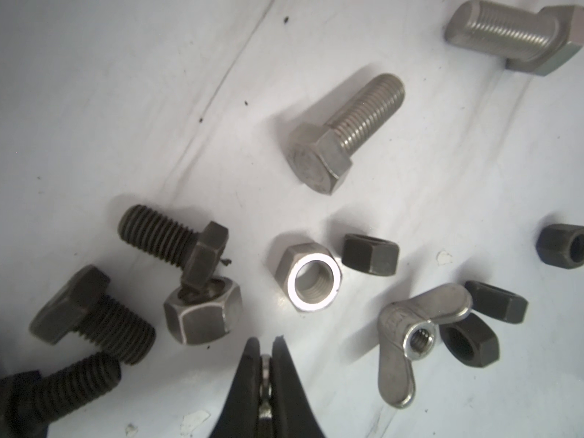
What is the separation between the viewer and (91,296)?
0.069 m

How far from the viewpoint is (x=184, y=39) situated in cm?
8.4

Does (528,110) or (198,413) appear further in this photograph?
(528,110)

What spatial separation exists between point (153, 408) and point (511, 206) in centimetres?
19.8

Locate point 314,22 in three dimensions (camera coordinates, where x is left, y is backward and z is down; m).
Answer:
(-0.008, -0.098, -0.074)

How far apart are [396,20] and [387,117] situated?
45mm

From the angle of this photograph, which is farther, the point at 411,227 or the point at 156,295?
the point at 411,227

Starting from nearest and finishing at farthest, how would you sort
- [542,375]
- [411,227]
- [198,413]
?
[198,413] < [411,227] < [542,375]

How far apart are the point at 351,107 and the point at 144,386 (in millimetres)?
130

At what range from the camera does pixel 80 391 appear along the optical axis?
0.247ft

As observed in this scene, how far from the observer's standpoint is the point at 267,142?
0.322 ft

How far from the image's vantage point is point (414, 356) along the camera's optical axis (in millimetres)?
115

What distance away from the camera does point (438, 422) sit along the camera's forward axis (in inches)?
5.91

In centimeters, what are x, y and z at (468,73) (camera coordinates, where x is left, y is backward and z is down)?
(-8.3, -12.6, -6.6)

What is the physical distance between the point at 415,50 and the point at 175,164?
0.115 meters

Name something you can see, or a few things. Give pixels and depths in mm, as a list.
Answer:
- silver hex nut (309, 277): 111 mm

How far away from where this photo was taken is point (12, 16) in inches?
2.63

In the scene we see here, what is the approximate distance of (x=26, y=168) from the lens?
7.3cm
